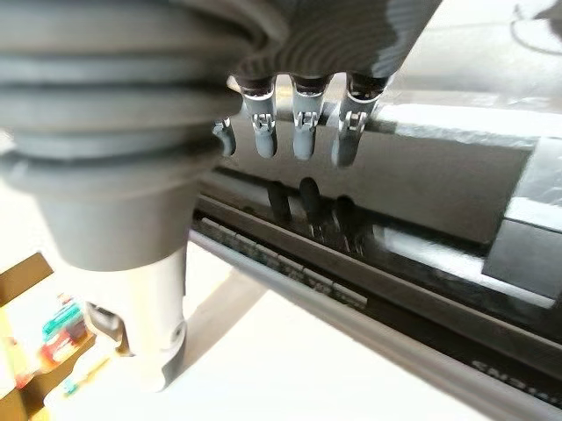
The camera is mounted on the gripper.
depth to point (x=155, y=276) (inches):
2.9
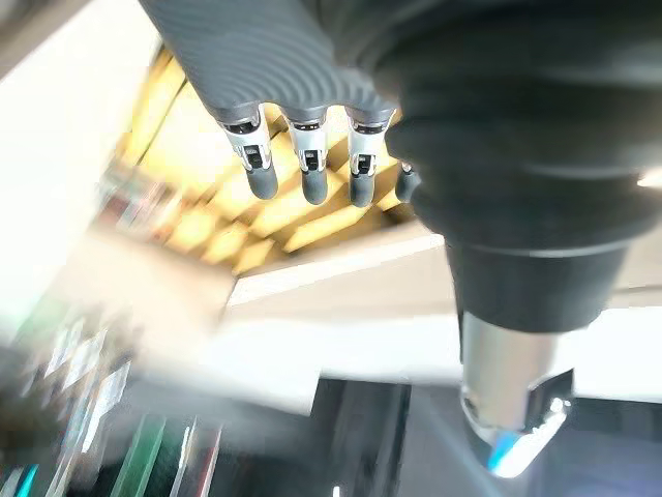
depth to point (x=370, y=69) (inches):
2.3
